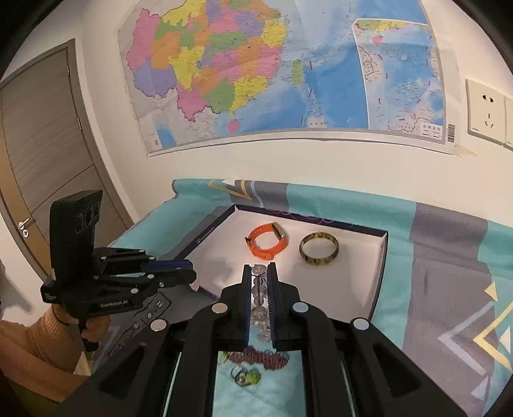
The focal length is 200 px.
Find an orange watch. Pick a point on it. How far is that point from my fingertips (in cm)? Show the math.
Where the fingertips would meet: pixel (259, 275), depth ≈ 12.9 cm
Orange watch: pixel (264, 254), depth ≈ 29.4 cm
Ahead = object depth - fingertip depth = 29.4 - 12.9 = 16.5 cm
Right of the fingertips ≈ 0.9 cm
Down from the fingertips ≈ 1.2 cm
Total distance = √(ahead² + right² + down²) = √(16.5² + 0.9² + 1.2²) = 16.6 cm
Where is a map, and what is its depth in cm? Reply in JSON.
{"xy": [211, 70], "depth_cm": 32.7}
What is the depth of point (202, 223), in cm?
43.5
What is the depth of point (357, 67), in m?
0.199
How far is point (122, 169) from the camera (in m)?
1.010
